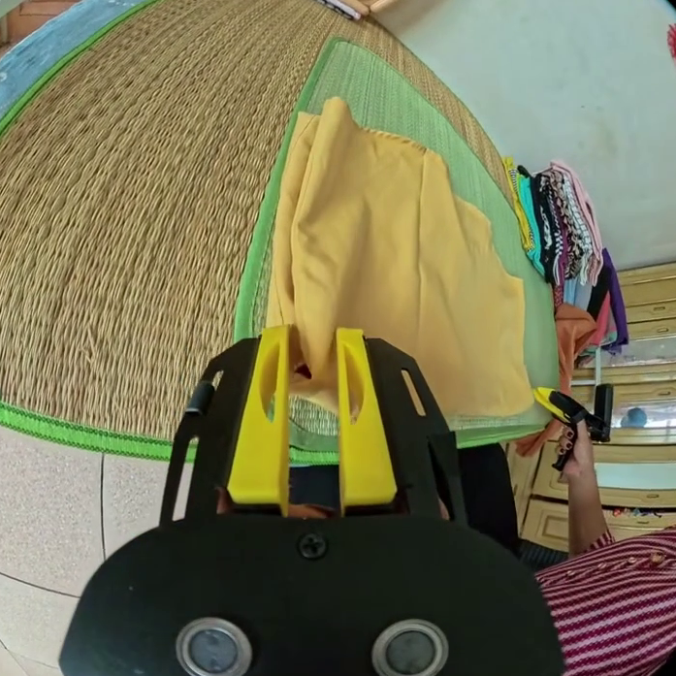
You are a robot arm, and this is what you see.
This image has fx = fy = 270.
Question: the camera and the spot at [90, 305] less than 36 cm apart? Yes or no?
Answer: yes

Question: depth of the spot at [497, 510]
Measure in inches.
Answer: It's about 20.1 in away.

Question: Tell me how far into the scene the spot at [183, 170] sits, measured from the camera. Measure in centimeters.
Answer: 23.2 cm, roughly.

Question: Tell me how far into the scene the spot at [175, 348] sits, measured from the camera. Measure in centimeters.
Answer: It's roughly 22.2 cm from the lens.

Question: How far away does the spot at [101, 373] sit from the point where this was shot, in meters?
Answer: 0.176 m, roughly.

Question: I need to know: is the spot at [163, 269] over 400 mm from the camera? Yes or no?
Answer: no

